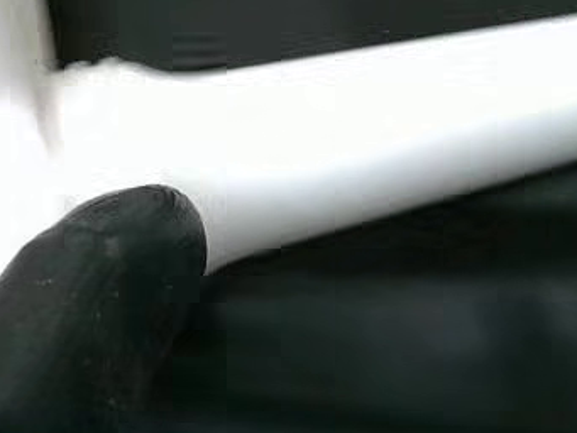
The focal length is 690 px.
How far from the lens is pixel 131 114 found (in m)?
0.108

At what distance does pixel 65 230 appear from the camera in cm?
7.9

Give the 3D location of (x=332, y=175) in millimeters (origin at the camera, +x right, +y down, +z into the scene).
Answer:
(8, -8, 124)

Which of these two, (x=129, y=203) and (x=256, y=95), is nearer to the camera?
(x=129, y=203)

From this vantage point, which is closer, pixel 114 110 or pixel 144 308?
pixel 144 308

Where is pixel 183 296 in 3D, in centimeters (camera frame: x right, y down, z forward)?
(-1.4, 1.0, 9.4)

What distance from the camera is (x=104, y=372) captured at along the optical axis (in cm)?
7.2

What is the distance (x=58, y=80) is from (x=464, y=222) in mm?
83

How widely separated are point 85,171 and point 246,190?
2.7 centimetres

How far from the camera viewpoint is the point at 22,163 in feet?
0.326

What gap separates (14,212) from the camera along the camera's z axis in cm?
9.9

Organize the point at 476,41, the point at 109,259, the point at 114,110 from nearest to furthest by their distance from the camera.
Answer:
the point at 109,259, the point at 114,110, the point at 476,41

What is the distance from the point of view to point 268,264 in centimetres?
13.8

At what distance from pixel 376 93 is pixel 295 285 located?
0.131ft

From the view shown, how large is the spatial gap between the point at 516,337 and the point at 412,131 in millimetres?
46

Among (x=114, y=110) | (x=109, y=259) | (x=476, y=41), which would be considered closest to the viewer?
(x=109, y=259)

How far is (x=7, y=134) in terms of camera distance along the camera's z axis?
0.098m

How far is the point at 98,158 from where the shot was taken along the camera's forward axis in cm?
10.4

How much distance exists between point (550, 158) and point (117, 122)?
8.9 cm

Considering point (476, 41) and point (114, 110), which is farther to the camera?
point (476, 41)

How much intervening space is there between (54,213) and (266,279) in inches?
1.86

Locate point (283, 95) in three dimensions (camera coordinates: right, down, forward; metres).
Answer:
(-0.001, -0.022, 0.123)

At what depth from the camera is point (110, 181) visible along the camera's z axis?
0.344 ft
